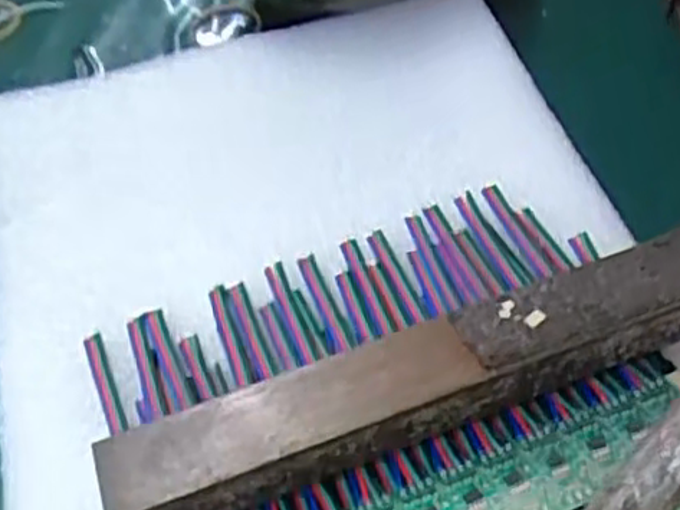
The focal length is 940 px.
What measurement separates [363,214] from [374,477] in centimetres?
10.4

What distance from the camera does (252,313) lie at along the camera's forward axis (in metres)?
0.308

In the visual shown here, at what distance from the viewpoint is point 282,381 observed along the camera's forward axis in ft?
0.859

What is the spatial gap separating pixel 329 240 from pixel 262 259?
2.4 cm

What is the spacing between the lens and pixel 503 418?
261 millimetres

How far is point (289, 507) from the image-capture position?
252mm

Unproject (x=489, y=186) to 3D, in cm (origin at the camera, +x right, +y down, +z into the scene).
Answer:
(5.2, -2.4, 32.7)

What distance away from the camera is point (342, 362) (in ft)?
0.871

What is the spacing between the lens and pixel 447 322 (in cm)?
26.7

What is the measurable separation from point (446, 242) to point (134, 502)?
0.135m

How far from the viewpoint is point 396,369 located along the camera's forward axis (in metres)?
0.258

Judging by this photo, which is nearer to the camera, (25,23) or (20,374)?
(20,374)

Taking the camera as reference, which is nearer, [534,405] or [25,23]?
[534,405]

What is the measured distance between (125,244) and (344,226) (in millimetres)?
77

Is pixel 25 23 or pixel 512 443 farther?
pixel 25 23

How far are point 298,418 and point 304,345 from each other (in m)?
0.050

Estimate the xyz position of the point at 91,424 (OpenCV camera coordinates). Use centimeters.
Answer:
(-7.5, 5.2, 28.8)

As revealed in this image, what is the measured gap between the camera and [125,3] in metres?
0.471

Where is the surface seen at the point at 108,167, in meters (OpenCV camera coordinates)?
(-0.085, -0.032, 0.352)

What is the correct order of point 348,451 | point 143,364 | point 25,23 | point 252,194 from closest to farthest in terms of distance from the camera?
point 348,451, point 143,364, point 252,194, point 25,23

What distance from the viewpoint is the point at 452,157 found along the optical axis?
1.124ft

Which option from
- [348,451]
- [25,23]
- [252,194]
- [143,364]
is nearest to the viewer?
[348,451]
